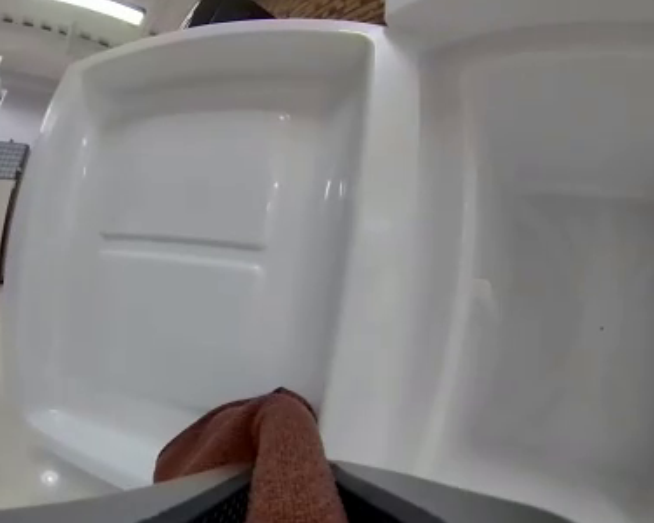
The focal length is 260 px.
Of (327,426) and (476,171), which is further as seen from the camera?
(476,171)

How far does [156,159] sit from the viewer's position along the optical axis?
185mm

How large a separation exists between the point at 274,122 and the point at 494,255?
0.591 ft

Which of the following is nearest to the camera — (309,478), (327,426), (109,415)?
(309,478)

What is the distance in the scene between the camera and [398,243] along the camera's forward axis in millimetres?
138

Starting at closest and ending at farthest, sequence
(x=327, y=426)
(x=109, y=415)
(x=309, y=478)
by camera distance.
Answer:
(x=309, y=478) → (x=327, y=426) → (x=109, y=415)

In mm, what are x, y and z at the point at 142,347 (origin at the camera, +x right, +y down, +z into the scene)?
(-135, 58, 156)

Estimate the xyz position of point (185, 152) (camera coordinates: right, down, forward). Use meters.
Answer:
(-0.105, -0.089, 0.186)

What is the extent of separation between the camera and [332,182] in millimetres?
176

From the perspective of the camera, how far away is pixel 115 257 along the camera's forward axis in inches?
6.66

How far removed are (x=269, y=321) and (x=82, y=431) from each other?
195 mm

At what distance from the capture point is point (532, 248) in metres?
0.177

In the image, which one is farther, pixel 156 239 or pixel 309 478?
pixel 156 239

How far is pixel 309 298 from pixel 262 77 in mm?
179

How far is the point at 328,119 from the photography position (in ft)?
0.614

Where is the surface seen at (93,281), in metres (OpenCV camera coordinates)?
(-0.186, 0.007, 0.164)

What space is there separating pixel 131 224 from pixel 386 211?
7.20 inches

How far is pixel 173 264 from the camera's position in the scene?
0.556 feet

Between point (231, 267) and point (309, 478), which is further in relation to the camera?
point (231, 267)

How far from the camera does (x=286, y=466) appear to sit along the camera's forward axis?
0.063 m

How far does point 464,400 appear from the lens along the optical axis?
0.521ft

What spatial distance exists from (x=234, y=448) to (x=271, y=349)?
7.7 cm

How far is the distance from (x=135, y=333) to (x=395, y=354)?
180 millimetres
